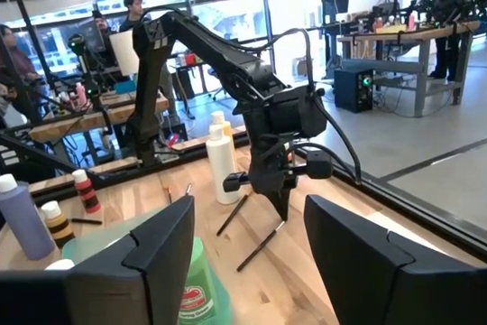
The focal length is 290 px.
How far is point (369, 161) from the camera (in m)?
2.46
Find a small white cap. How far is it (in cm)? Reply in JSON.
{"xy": [6, 183], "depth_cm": 49.7}
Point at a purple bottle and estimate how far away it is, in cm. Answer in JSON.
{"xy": [14, 201], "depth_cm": 49.7}
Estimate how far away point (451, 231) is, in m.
0.42
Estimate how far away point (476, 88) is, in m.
3.57
